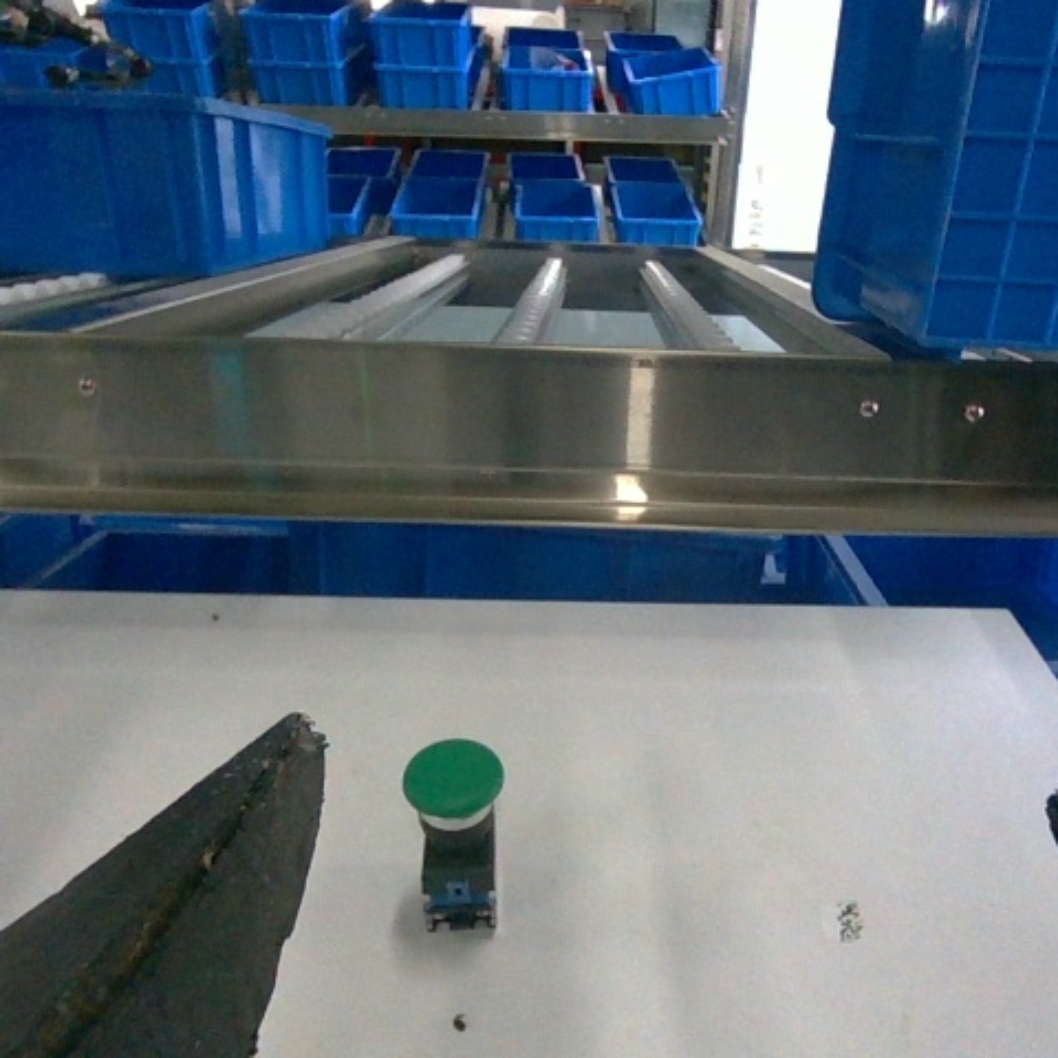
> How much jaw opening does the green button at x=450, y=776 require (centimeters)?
3.7 cm
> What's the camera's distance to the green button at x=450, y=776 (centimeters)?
33.2 cm
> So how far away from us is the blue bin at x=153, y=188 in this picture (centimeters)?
88.0 cm
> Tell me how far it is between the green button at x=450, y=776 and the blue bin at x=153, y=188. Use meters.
0.808 m
